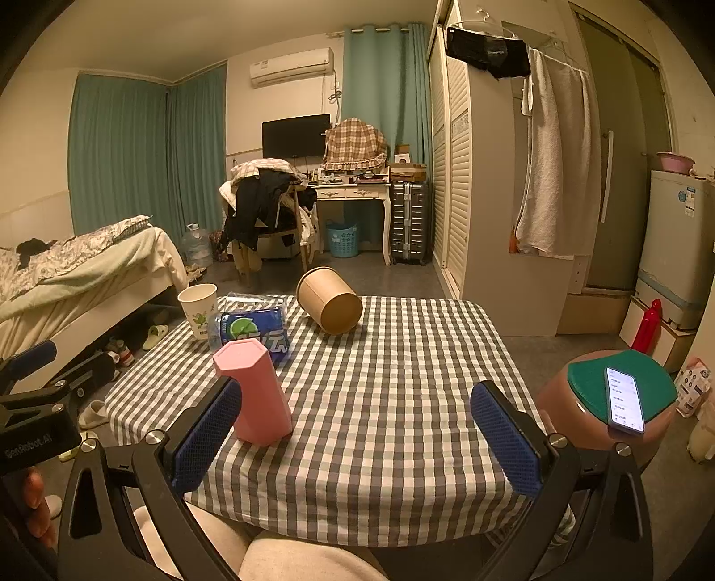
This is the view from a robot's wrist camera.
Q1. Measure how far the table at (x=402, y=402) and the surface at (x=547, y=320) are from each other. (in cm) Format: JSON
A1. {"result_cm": 130.4}

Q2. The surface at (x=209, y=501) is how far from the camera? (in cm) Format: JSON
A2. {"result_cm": 18.8}

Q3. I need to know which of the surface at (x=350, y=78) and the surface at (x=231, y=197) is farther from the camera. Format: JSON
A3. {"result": "surface at (x=350, y=78)"}

